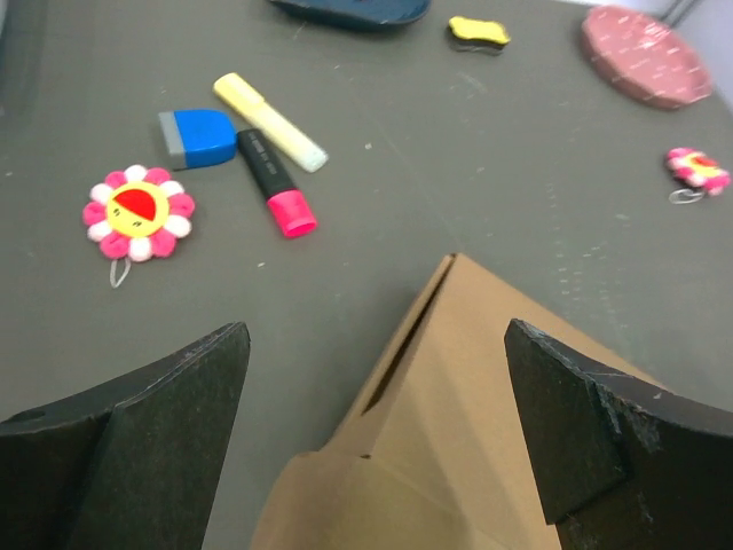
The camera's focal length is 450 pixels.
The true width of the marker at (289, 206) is 2.4 centimetres.
